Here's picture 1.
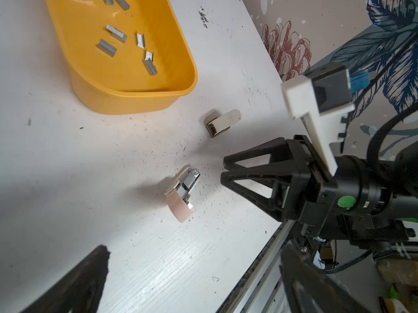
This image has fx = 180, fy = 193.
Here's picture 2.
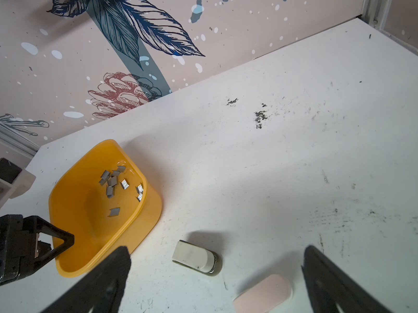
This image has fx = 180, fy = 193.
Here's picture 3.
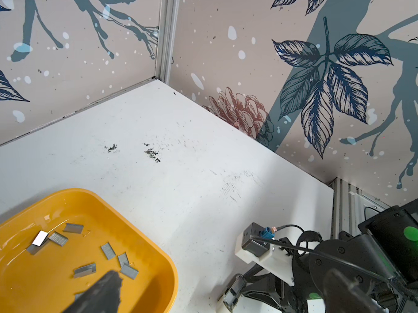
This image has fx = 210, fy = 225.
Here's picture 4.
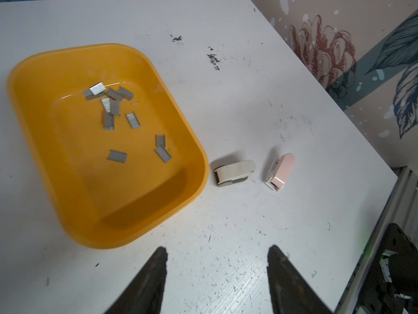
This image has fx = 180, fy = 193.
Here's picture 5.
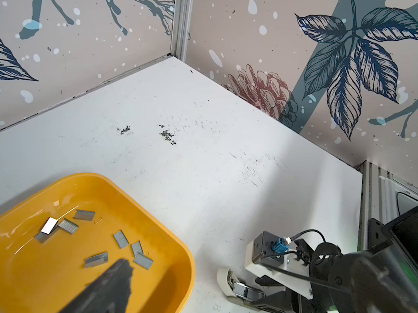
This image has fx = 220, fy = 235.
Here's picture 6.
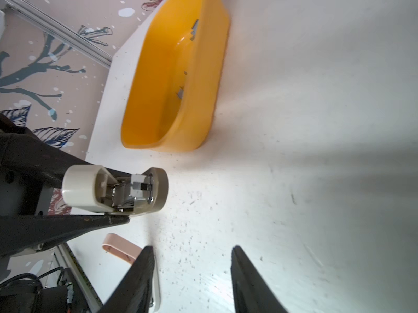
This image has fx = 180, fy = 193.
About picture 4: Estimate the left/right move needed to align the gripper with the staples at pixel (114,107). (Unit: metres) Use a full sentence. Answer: The horizontal offset in the image from the tool tip to the staples at pixel (114,107) is 0.159 metres to the left.
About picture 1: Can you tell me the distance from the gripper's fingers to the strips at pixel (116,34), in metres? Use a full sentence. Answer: The strips at pixel (116,34) are located 0.304 metres from the end effector's fingertips.
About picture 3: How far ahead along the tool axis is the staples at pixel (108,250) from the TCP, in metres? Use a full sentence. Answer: The remaining forward travel before the fingers are even with the staples at pixel (108,250) is 0.191 metres.
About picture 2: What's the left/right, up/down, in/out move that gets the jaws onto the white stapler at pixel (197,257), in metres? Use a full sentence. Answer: Reaching the white stapler at pixel (197,257) means the fingers travel 0.022 metres to the left, 0.115 metres down and 0.077 metres forward.
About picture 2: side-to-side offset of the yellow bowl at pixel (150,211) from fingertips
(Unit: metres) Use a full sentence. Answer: The side offset from the fingertips to the yellow bowl at pixel (150,211) works out to 0.101 metres to the left.
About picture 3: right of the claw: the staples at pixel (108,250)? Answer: no
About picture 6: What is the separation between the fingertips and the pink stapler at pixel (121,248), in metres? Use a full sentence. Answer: Measured at the fingertips, my distance to the pink stapler at pixel (121,248) is 0.178 metres.
